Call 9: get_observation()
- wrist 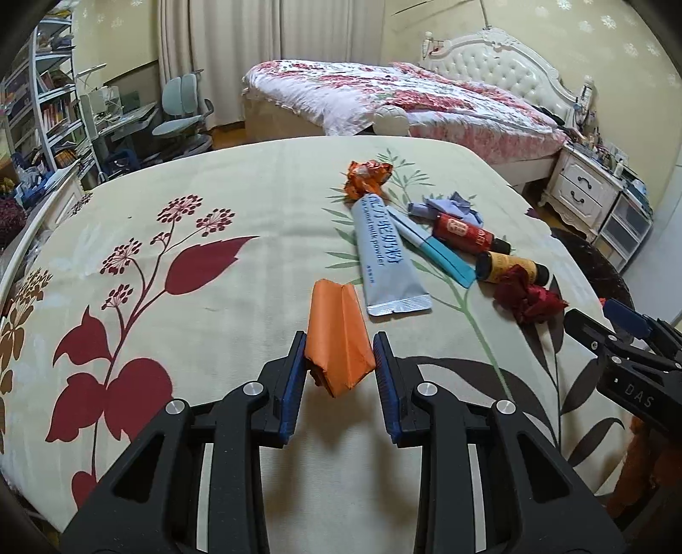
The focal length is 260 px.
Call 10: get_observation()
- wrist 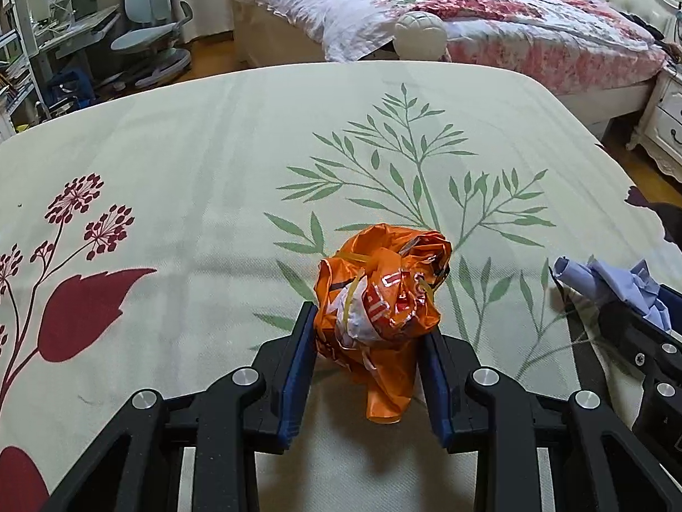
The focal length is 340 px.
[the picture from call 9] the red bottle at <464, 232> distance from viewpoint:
19.5 cm
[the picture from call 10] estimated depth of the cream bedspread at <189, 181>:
19.1 cm
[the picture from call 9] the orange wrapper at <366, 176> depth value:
22.1 cm
